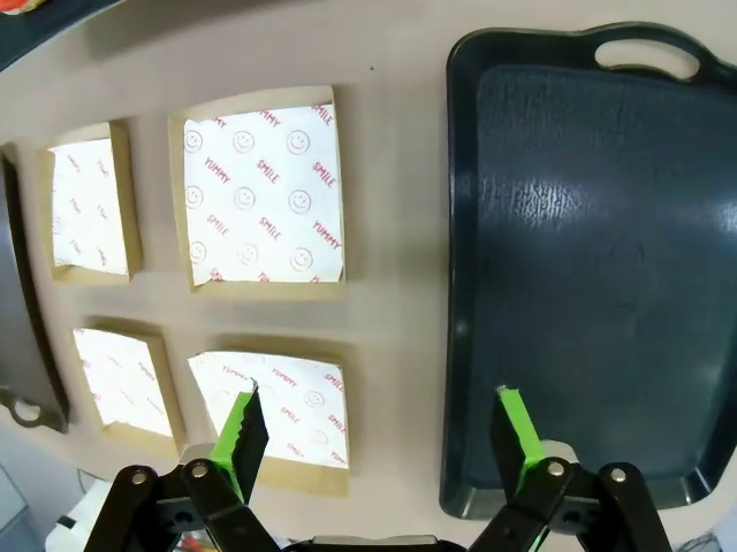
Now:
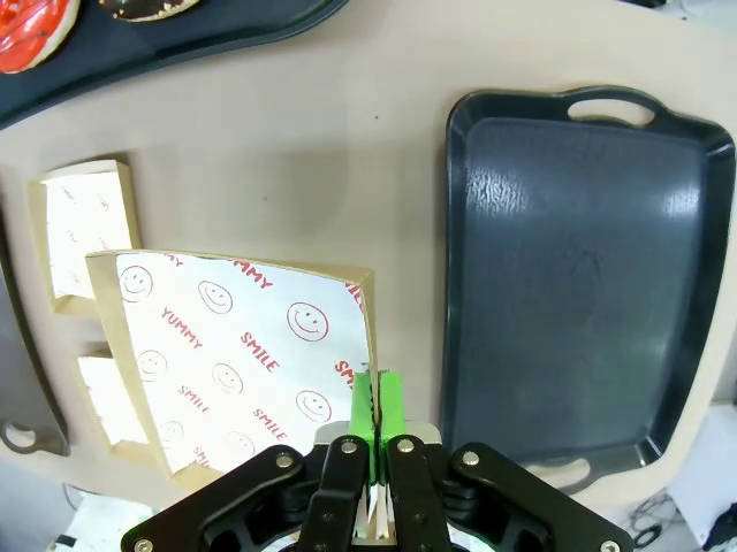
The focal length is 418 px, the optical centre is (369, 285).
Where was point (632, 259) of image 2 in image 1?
[684, 244]
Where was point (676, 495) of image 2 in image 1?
[720, 535]
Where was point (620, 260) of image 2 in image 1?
[669, 244]
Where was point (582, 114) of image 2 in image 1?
[612, 62]
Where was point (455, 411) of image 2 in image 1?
[464, 421]
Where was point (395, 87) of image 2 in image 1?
[393, 35]
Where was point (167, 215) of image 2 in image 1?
[158, 181]
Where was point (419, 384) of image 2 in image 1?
[423, 386]
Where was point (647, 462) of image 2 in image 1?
[693, 500]
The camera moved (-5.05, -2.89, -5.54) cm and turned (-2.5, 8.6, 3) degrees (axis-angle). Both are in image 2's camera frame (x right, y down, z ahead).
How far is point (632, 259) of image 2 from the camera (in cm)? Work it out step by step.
Match in image 1: (684, 244)
Lens distortion: too large to triangulate
Depth ≈ 33.2 cm
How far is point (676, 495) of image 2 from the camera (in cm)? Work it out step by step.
Match in image 1: (720, 535)
Lens distortion: too large to triangulate
Depth ≈ 145.5 cm
